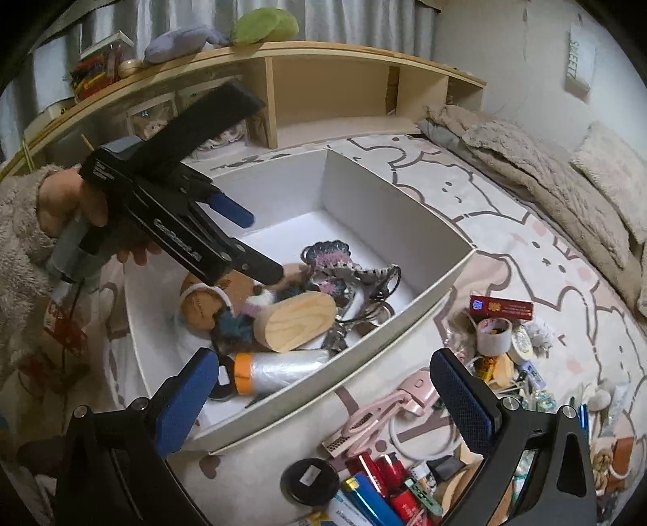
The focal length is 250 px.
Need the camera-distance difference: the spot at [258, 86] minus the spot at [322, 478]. Measured from the camera, the spot at [258, 86] sits behind the spot at [322, 478] by 27.7cm.
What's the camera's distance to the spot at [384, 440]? The z-distance from the camera to the spot at [384, 440] is 20.6cm.
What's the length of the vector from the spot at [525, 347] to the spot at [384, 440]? The segment joining the spot at [525, 347] and the spot at [384, 440] has a length of 21.2cm.
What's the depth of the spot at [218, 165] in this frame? In camera coordinates, the spot at [218, 165] has a depth of 50.5cm.
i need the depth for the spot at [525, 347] The depth of the spot at [525, 347] is 23.5cm.
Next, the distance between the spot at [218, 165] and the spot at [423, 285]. Straight-line distance, the spot at [218, 165] to the spot at [423, 285]: 50.9cm.
